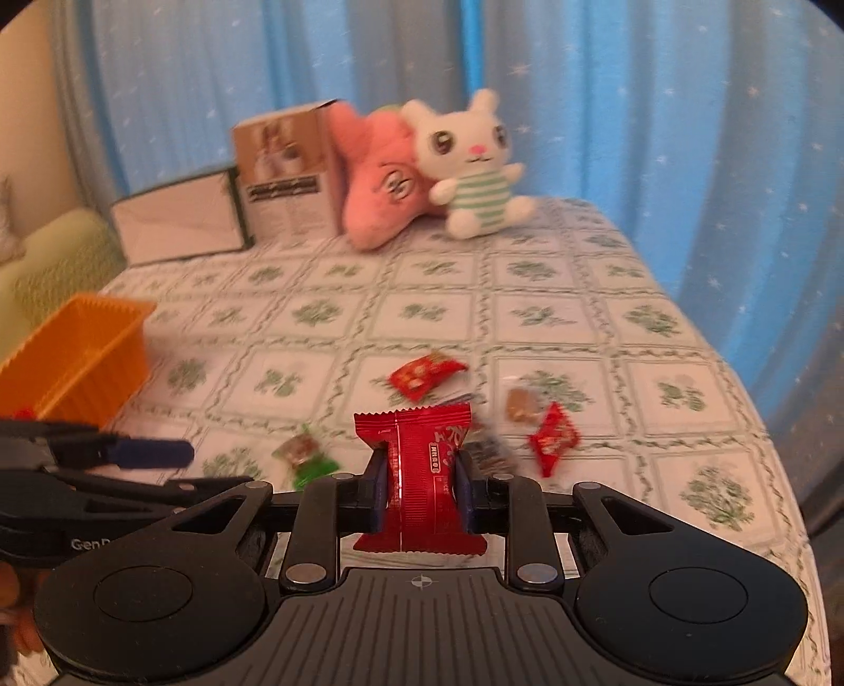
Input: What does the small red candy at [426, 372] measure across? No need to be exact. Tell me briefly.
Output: It measures about 1 inch.
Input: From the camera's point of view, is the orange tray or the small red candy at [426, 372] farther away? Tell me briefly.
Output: The orange tray, it's more distant.
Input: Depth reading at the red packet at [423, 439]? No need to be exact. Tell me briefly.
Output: Depth: 5 inches.
